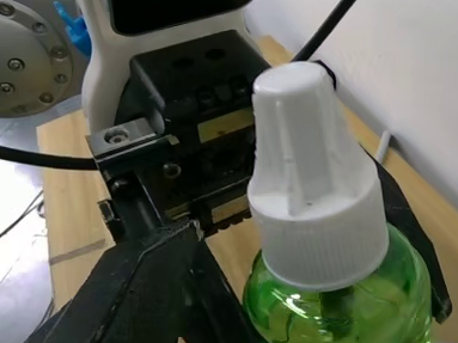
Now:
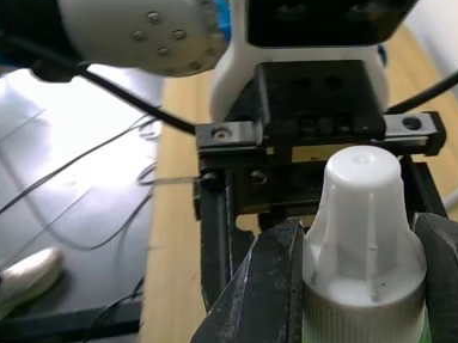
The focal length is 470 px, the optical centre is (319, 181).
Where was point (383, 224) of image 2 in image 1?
moved
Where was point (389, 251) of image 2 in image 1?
moved
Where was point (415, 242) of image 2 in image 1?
moved
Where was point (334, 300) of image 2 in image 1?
moved
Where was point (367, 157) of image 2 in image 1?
moved
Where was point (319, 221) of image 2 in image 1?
moved
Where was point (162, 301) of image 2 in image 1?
out of view
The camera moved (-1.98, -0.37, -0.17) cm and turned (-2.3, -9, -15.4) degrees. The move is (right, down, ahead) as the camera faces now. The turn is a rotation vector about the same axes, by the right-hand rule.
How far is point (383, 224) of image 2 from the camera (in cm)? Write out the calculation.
Same point in image 1: it moved, so can't triangulate
Estimated depth ≈ 8.4 cm
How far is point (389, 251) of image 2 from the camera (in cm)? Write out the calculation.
Same point in image 1: it moved, so can't triangulate
Estimated depth ≈ 8.7 cm
